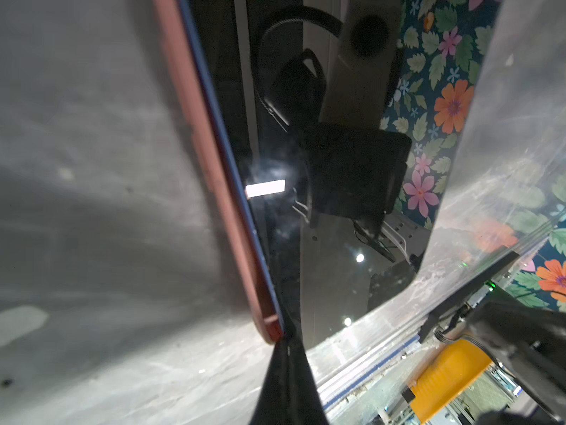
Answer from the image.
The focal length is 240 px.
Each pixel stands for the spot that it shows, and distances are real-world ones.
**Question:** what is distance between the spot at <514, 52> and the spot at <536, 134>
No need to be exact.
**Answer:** 0.09 m

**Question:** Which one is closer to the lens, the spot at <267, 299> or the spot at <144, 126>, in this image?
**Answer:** the spot at <144, 126>

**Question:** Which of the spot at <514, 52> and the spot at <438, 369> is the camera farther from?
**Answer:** the spot at <438, 369>

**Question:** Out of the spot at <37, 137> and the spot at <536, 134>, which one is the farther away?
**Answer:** the spot at <536, 134>

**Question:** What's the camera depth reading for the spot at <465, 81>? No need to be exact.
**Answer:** 0.08 m

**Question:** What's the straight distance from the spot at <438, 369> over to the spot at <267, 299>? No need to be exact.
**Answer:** 0.69 m

